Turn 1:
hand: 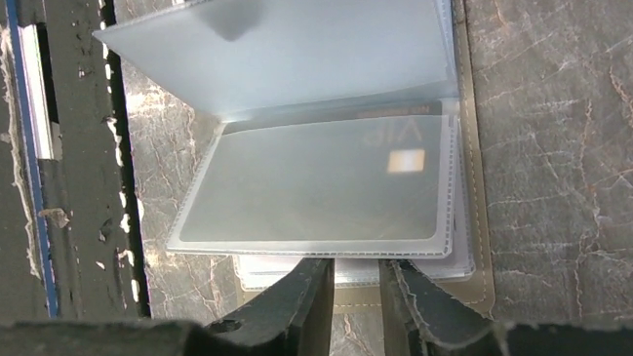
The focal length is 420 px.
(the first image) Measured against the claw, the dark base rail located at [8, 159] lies left.
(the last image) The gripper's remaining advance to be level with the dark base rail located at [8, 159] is 3.1 inches.
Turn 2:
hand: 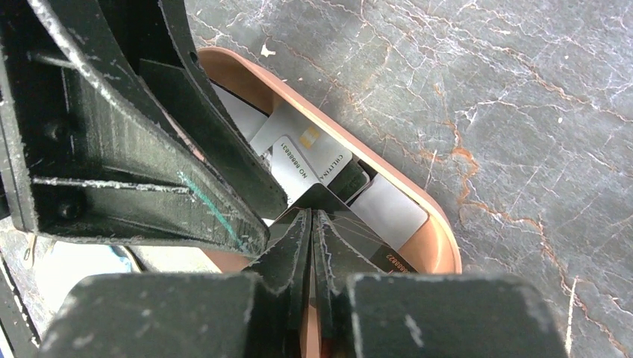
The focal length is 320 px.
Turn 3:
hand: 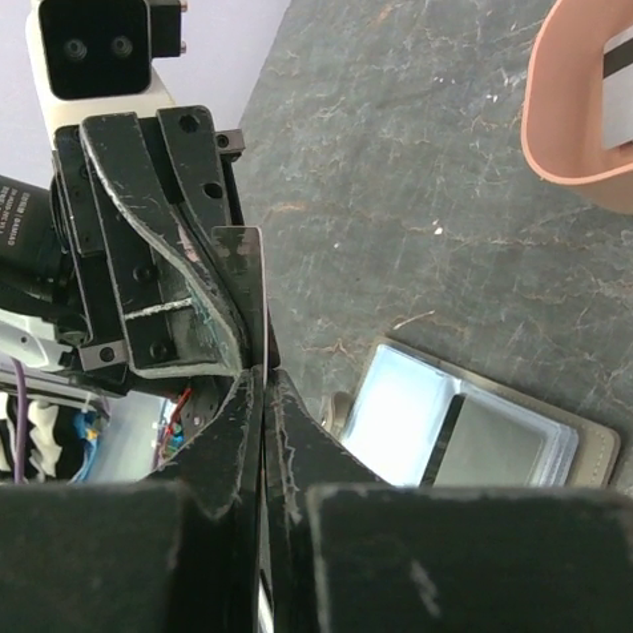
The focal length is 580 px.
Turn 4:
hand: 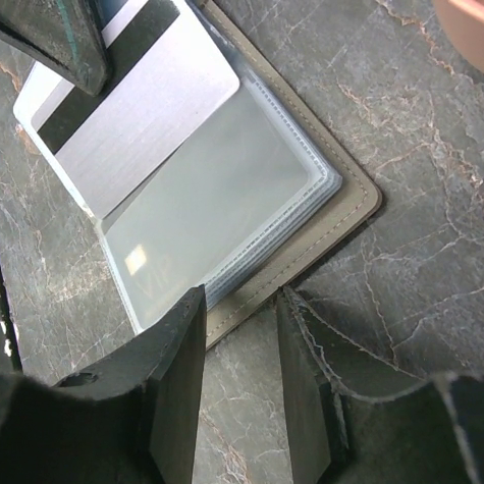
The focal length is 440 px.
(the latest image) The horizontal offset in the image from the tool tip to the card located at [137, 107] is 1.6 inches to the left.
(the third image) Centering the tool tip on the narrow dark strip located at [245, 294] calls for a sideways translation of 0.2 inches to the left.
